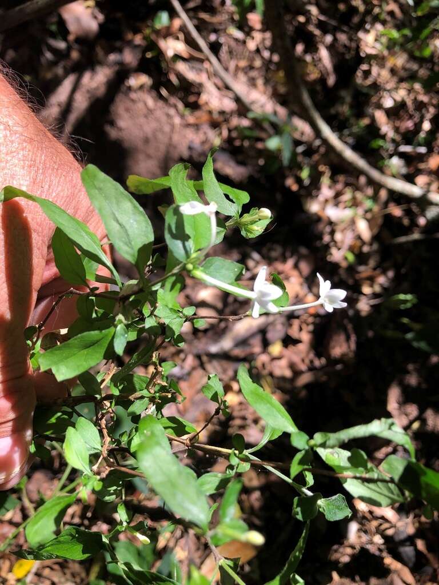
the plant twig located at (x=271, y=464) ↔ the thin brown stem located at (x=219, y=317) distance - 2.0 in
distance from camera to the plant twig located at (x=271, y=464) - 8.0 in
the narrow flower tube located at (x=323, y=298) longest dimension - 0.9 in
